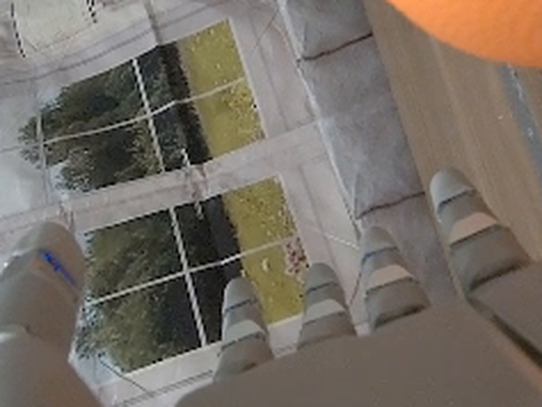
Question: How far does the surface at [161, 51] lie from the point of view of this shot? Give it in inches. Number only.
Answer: 24.1

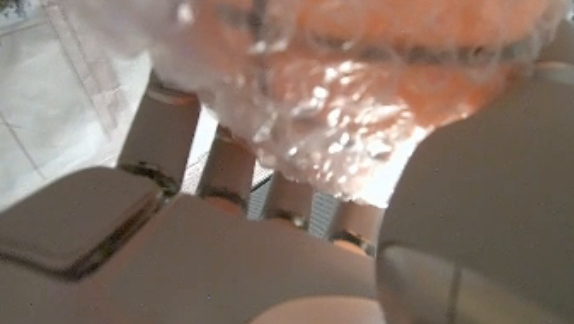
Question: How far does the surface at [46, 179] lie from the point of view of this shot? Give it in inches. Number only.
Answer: 17.9

